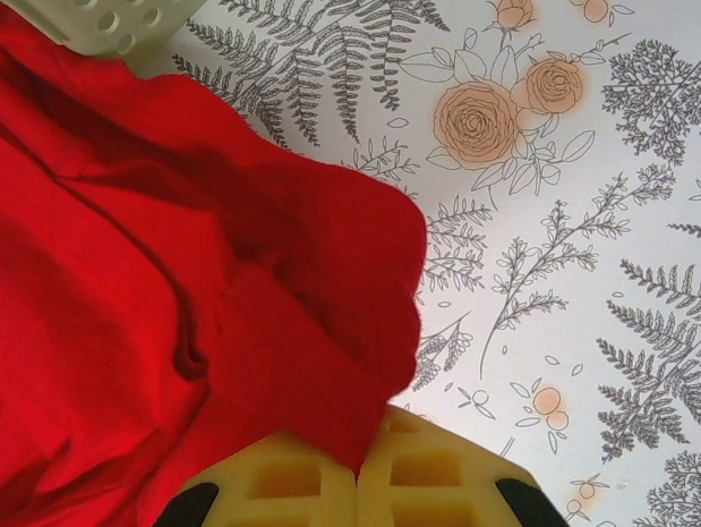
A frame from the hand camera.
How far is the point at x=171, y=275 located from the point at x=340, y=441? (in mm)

About 103 mm.

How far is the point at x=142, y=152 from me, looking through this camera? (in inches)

About 6.3 in.

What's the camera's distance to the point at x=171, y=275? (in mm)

The camera is 154 mm from the point at x=171, y=275.

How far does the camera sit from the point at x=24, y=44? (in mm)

Somewhere near 163 mm.

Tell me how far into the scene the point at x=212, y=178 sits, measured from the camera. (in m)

About 0.155 m.

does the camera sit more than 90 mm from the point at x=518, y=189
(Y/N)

Y.

